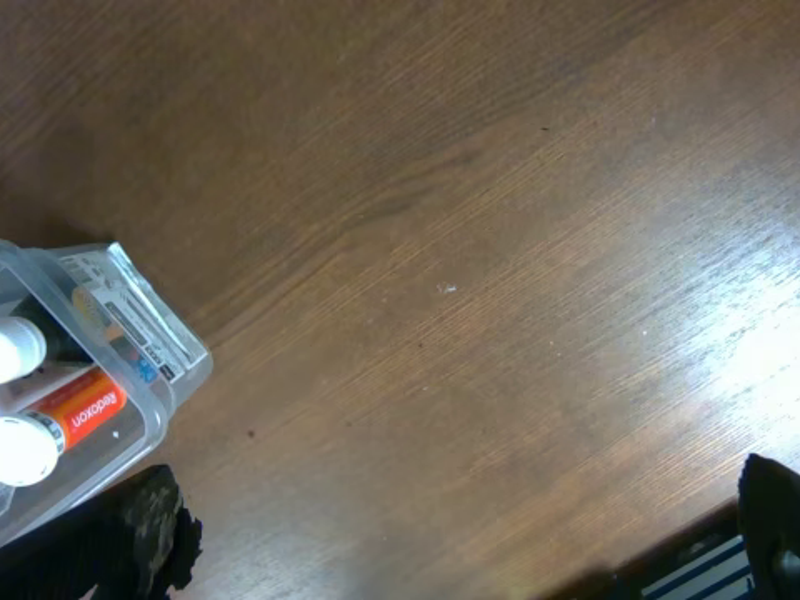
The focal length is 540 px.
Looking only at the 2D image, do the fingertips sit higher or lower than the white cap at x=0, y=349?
lower

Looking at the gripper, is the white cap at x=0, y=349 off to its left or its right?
left

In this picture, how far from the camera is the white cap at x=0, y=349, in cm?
approx. 25.2 centimeters

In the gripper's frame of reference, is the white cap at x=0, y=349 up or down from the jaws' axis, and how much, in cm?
5.5 centimeters down

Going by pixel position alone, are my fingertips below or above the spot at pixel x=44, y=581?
above

